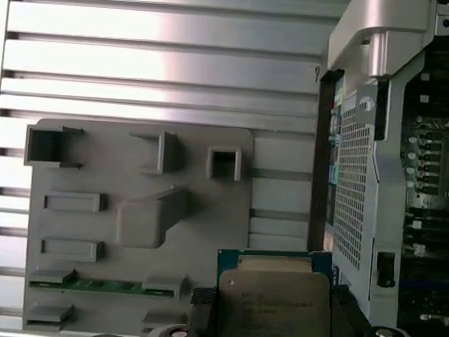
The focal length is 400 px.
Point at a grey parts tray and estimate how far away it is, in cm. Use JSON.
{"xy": [137, 204], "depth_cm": 25.2}
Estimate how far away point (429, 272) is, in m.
0.367
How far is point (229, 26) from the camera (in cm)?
40.3
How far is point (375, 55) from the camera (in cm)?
23.8
